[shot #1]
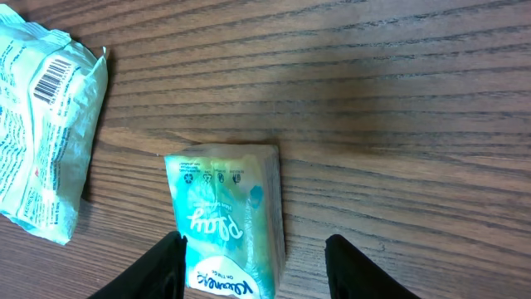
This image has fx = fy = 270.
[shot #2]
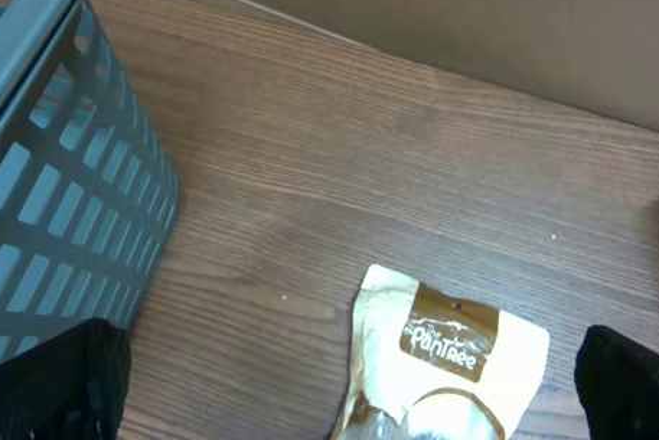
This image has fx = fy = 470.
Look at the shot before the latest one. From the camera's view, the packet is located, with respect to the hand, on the left.
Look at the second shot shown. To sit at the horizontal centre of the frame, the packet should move left.
